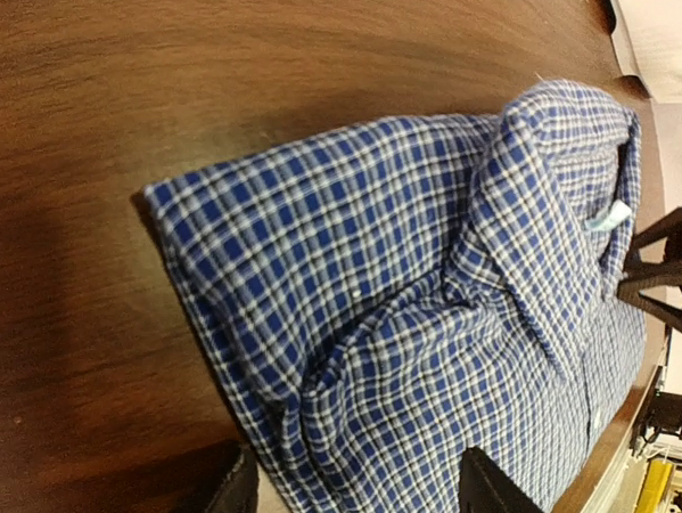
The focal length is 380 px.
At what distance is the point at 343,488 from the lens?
0.09 meters

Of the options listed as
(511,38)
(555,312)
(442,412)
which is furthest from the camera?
(511,38)

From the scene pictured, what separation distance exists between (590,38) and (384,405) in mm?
380

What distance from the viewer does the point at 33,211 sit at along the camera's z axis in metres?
0.07

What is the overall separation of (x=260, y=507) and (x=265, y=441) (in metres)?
0.03

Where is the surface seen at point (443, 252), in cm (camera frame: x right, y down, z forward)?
(3.2, -0.1, 11.7)

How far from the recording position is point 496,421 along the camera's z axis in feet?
0.40

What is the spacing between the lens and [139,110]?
0.08 metres

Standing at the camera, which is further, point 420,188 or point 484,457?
point 420,188

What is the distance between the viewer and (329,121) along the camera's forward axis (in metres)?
0.11

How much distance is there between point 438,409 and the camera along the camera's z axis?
0.11 metres

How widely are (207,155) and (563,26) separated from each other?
293 mm

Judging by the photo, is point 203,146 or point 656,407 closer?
point 203,146

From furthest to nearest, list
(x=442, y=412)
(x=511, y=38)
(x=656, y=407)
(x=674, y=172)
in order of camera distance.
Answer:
(x=674, y=172) > (x=656, y=407) > (x=511, y=38) > (x=442, y=412)

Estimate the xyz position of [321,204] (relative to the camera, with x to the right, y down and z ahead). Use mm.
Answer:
(-5, -13, 94)

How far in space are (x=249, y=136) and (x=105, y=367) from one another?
0.07 meters

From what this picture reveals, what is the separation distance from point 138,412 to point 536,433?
156 millimetres

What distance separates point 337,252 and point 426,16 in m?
0.11

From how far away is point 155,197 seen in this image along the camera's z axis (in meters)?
0.08

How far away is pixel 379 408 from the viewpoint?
10.1 cm

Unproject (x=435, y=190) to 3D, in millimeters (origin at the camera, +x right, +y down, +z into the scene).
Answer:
(29, -20, 113)

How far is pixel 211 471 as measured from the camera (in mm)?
88

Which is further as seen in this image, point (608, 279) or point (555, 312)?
point (608, 279)
